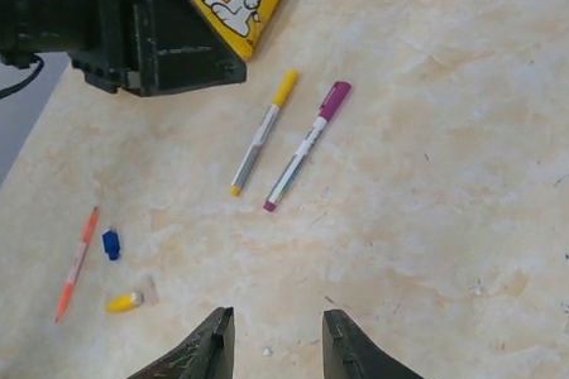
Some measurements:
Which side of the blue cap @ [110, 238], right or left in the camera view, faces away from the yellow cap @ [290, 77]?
Left.
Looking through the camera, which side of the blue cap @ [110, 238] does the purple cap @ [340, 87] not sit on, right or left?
Left.
